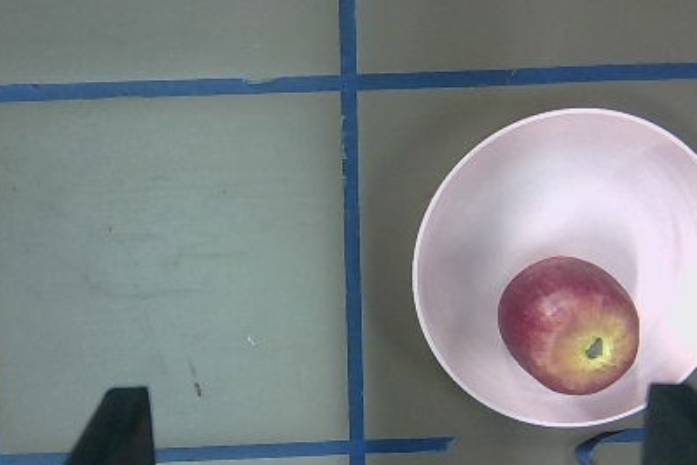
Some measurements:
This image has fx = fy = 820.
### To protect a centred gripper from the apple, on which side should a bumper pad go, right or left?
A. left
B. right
B. right

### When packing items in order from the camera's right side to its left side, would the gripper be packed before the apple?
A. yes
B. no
B. no

